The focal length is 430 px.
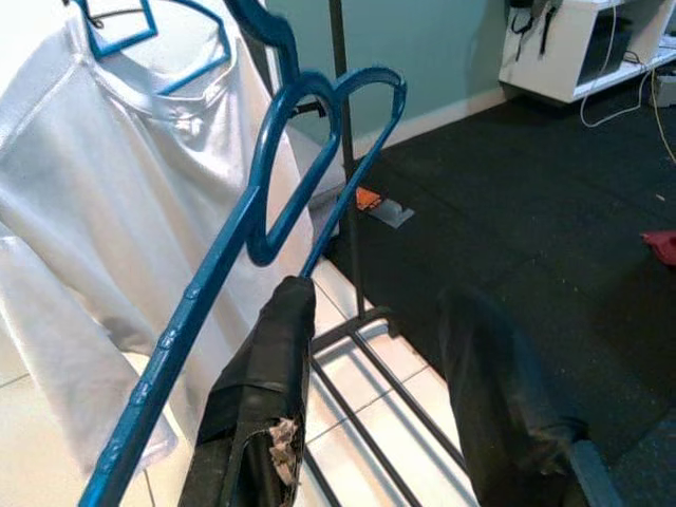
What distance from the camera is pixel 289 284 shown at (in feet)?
0.329

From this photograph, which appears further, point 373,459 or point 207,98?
point 373,459

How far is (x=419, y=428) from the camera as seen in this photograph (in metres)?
0.852

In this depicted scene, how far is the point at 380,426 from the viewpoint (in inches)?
34.02

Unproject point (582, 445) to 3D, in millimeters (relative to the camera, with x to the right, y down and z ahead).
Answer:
(35, 28, 61)

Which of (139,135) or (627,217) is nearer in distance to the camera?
(139,135)

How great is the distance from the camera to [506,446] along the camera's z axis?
6.8 centimetres

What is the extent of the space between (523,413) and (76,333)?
0.354 m

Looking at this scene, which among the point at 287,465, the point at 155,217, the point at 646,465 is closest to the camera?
the point at 287,465

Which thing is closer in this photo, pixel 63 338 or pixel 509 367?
pixel 509 367

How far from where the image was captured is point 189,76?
1.309ft

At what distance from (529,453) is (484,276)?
3.689ft

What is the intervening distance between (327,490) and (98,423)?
0.527m

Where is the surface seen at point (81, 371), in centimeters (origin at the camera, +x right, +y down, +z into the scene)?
(-20.1, 9.5, 33.8)

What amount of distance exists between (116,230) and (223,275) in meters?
0.308

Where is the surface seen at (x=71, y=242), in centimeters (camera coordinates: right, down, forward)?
(-20.5, -0.7, 33.1)

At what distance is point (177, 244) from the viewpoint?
423 mm

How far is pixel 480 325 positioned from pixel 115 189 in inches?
13.76

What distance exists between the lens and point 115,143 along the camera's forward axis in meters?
0.345

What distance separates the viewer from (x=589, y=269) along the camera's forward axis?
3.660 ft

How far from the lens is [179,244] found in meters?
0.423

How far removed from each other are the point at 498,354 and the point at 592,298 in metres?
1.140

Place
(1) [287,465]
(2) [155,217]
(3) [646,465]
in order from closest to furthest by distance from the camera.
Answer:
(1) [287,465]
(2) [155,217]
(3) [646,465]
